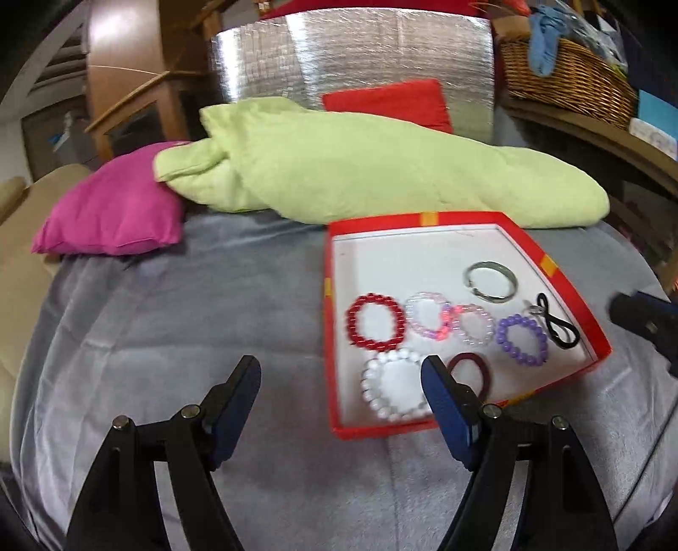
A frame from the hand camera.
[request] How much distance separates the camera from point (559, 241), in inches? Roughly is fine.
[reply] 12 inches.
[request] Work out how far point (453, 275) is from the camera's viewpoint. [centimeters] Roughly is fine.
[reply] 27 centimeters.
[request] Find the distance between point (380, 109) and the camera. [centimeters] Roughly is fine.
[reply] 68 centimeters.
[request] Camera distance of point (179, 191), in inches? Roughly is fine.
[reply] 15 inches.
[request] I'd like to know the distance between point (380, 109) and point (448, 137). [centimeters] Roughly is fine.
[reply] 49 centimeters.
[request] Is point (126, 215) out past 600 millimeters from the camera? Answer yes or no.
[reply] No.
